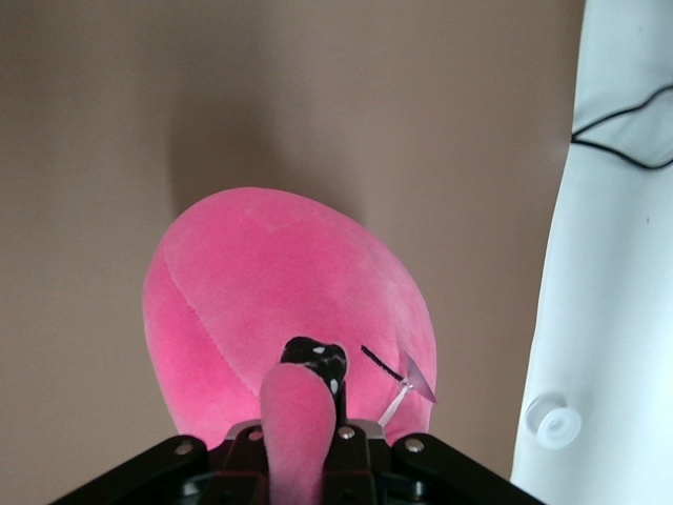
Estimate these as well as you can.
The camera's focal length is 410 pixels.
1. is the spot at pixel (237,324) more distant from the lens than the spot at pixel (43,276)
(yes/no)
no
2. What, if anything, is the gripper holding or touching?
The gripper appears to be holding a soft pink plush object by a narrow part that sits between its black jaws.
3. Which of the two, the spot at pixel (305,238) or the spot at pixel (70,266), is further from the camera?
the spot at pixel (70,266)
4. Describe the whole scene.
A rounded pink plush object with a small tag sits at the black gripper in front of a plain brownish surface, casting a soft shadow on it. On the right is a pale, bluish-white surface with a thin black cord near the top and a round, whitish translucent piece lower down.
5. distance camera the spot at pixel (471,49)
approx. 38.3 cm
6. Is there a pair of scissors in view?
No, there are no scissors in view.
